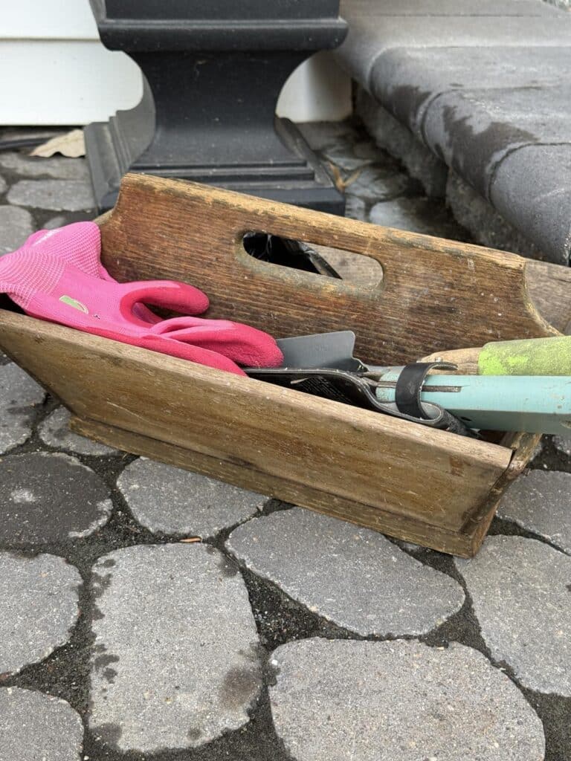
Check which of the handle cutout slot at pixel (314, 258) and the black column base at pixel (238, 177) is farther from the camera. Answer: The black column base
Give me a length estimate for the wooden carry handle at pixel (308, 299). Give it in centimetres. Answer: 35.1 cm
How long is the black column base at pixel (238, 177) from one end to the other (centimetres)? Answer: 26.8 cm
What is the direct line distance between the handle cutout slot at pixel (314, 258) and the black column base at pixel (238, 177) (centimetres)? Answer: 30.9 cm
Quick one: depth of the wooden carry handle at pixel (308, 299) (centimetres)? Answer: 93.1 cm
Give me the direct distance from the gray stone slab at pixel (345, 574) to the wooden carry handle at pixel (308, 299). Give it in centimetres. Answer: 21.9 cm
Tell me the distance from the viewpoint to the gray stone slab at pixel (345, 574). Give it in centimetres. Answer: 83.2 cm
